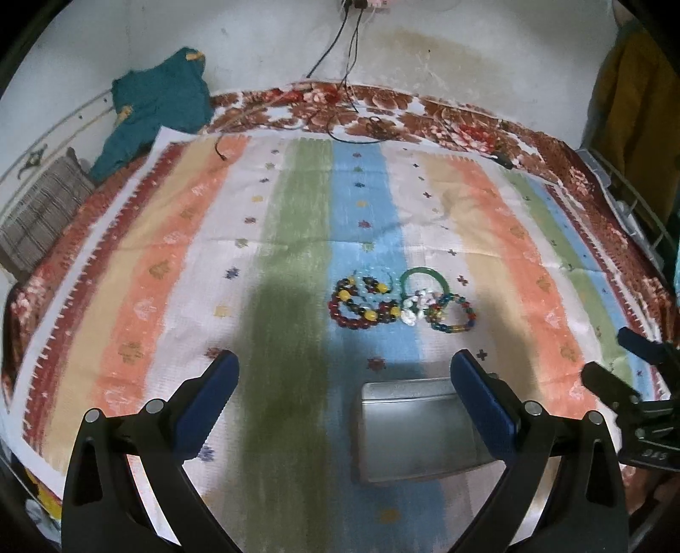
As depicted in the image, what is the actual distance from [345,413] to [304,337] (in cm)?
9.8

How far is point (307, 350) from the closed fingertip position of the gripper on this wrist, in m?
0.165

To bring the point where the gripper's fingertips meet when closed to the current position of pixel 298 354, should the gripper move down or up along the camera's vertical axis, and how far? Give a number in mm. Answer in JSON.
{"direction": "down", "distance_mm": 46}

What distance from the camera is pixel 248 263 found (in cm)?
34.9

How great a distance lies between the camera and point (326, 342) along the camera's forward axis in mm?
294

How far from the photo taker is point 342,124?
67.8cm

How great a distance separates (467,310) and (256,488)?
33.8cm

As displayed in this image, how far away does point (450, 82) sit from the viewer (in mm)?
727

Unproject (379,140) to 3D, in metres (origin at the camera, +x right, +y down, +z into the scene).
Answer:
(0.097, -0.390, 0.646)

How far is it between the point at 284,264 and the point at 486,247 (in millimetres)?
345

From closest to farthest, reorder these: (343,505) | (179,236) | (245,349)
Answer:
(343,505)
(245,349)
(179,236)

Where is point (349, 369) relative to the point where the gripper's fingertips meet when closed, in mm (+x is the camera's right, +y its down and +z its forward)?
(6, 64, 148)

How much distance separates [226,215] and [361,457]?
41.0 centimetres

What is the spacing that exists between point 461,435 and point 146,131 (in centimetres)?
97.4

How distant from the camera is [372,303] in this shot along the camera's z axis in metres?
0.333

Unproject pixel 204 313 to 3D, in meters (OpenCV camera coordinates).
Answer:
(-0.177, 0.041, 0.294)

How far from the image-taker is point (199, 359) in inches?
10.15

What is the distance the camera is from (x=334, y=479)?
0.198m

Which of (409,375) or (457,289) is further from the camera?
(457,289)

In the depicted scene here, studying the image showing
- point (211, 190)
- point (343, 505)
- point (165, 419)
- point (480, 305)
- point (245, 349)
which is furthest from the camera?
point (211, 190)

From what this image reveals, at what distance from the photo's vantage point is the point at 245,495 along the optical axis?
0.570 feet

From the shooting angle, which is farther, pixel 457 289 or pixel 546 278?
pixel 546 278

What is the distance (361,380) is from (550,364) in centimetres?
29.4

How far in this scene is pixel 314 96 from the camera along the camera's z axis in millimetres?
754

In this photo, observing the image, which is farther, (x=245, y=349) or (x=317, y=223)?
(x=317, y=223)

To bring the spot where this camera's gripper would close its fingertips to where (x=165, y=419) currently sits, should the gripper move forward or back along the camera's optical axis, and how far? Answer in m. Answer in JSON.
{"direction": "back", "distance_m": 0.072}

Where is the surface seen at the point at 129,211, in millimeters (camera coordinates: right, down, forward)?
(-463, -150, 406)
